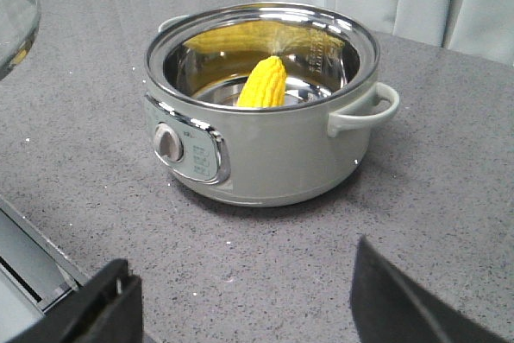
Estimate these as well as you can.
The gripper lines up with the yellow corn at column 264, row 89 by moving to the right.
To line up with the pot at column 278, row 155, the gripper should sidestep right.
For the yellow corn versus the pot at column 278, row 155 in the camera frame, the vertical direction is up.
